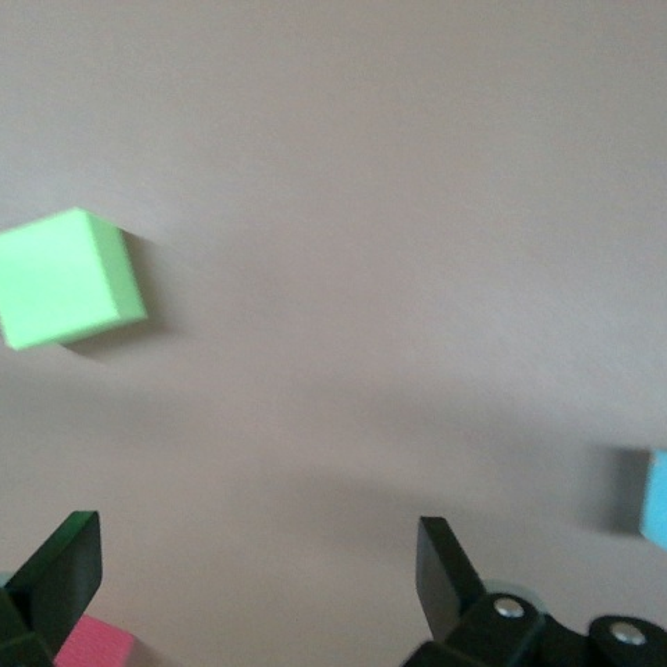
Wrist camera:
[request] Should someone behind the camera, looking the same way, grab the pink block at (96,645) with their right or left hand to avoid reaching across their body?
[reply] left
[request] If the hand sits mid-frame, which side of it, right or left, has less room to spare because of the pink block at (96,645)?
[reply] left
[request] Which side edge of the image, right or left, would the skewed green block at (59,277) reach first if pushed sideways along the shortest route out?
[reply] left
